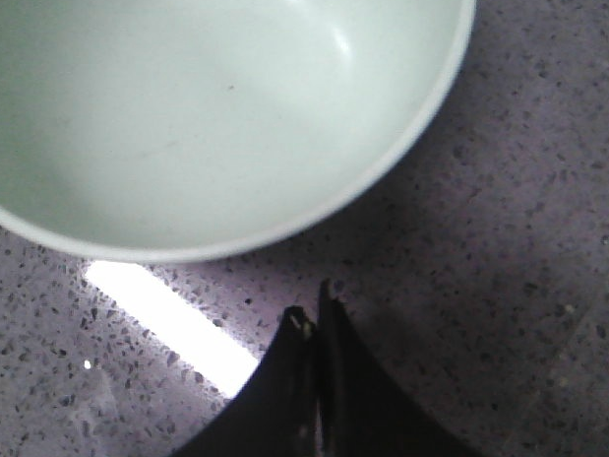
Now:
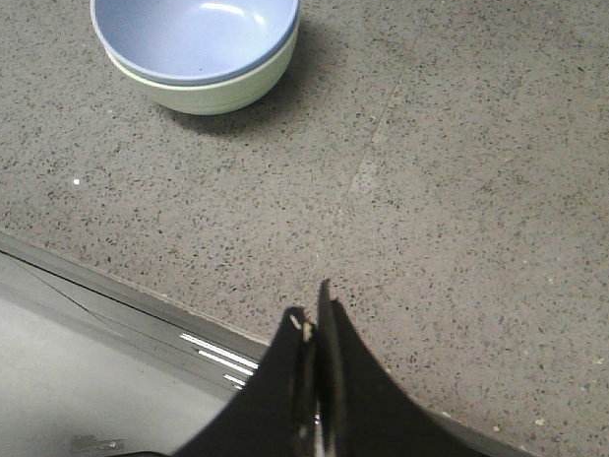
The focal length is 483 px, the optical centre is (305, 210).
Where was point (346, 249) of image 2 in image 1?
out of view
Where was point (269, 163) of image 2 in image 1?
hidden
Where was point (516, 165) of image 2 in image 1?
out of view
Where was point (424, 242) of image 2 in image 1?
out of view
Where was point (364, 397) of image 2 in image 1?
on the gripper
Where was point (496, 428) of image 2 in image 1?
out of view
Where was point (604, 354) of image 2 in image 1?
out of view
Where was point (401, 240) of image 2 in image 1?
out of view
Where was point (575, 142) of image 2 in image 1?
out of view
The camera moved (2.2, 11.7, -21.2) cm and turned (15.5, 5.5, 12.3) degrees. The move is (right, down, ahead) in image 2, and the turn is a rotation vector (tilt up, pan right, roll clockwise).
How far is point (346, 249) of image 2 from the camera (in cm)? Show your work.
In image 1: out of view, so can't triangulate
Depth ≈ 30.0 cm
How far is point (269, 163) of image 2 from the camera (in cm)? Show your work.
In image 1: hidden, so can't triangulate
Depth ≈ 33.4 cm
